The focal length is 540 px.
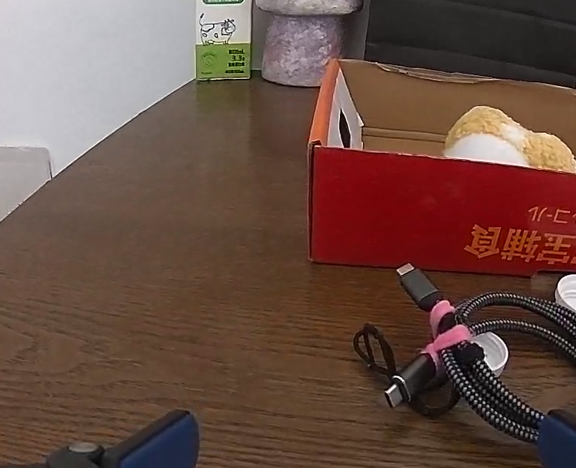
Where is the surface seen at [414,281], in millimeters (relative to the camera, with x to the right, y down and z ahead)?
(57, 21, 237)

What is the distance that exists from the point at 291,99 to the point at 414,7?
7.08 inches

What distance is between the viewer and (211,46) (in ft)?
2.168

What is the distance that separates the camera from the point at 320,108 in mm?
320

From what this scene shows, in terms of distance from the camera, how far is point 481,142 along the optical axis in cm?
32.3

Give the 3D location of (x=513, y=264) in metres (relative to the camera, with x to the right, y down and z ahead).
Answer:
(0.127, 0.016, 0.284)

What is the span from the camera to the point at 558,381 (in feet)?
0.711

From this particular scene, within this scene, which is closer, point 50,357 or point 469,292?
point 50,357

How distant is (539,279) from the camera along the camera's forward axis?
28.3 cm

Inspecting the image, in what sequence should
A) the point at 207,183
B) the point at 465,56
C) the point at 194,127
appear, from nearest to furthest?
1. the point at 207,183
2. the point at 194,127
3. the point at 465,56

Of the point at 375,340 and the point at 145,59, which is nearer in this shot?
the point at 375,340

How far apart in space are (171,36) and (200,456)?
0.711 meters

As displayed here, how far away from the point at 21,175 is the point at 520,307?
0.964 meters

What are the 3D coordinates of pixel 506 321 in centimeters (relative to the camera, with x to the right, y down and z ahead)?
(10.2, 4.0, 23.4)

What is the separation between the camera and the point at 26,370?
23.0 cm

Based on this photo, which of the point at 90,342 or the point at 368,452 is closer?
the point at 368,452

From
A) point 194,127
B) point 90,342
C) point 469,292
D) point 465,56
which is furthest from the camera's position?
point 465,56

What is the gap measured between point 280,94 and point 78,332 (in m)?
0.430

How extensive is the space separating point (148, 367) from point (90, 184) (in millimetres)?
222

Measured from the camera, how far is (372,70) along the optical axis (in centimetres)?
45.9

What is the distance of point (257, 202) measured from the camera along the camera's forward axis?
14.81 inches

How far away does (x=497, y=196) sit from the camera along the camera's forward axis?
0.863ft

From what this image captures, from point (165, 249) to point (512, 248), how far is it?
8.02 inches
